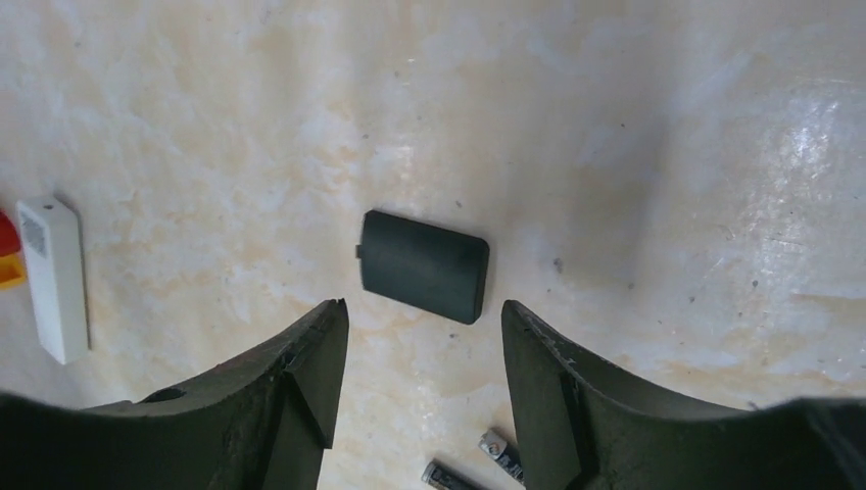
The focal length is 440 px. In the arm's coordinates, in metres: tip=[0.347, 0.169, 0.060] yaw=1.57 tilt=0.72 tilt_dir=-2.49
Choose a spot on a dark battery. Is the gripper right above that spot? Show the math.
Dark battery: pixel (422, 259)
Where the gripper would land: (461, 277)
Gap right in the image ≈ -0.017 m
Gap up in the image ≈ 0.005 m
Image right, in the arm's axes = (cos(yaw), sin(yaw)) = (cos(1.57), sin(1.57)) = (0.001, 1.000)
Image up, in the arm's axes = (-sin(yaw), cos(yaw)) = (-1.000, 0.001)
Move = gap right × image right + gap up × image up = -0.017 × (0.001, 1.000) + 0.005 × (-1.000, 0.001) = (-0.005, -0.017) m
Target = tip + move = (0.347, 0.169) + (-0.005, -0.017) = (0.342, 0.152) m
Length of the move = √((-0.005)² + (-0.017)²) = 0.018 m
Lined up (within 0.02 m)? 0.018 < 0.02, so yes
